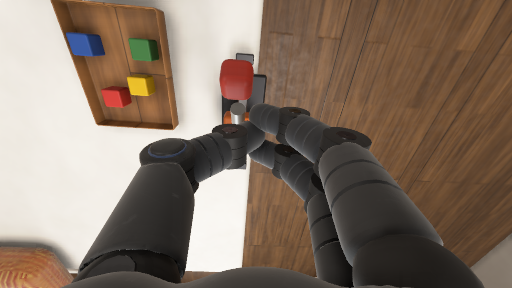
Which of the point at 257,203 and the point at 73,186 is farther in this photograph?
the point at 257,203

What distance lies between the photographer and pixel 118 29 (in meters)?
0.363

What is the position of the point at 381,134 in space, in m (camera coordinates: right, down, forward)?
(0.944, -0.071, 1.375)

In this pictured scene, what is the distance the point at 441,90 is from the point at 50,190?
2.050 m

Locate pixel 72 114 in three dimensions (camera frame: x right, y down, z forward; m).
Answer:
(-0.451, -0.073, 0.450)

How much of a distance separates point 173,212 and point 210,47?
399mm

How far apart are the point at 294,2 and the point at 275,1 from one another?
10.2 centimetres

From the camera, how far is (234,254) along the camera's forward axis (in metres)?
0.751

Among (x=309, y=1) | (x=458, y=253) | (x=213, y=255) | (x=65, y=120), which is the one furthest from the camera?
(x=458, y=253)

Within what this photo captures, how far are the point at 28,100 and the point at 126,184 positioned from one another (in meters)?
0.296

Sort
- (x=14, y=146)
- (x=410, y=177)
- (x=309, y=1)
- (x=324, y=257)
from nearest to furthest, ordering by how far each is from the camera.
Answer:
(x=324, y=257) → (x=14, y=146) → (x=309, y=1) → (x=410, y=177)

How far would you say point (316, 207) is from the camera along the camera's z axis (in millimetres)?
95

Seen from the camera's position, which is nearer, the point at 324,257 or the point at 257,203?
the point at 324,257

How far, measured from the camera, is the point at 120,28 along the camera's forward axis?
14.27 inches

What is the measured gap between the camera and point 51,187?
0.560m

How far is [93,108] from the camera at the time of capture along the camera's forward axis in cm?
41.5

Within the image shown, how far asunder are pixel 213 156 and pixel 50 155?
2.213 feet

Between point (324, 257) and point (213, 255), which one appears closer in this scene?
point (324, 257)

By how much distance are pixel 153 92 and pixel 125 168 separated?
268 mm

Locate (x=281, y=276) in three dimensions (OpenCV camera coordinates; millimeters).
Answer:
(5, 24, 34)

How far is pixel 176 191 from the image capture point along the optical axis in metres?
0.073

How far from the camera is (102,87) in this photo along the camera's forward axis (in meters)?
0.416

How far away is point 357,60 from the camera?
1123mm
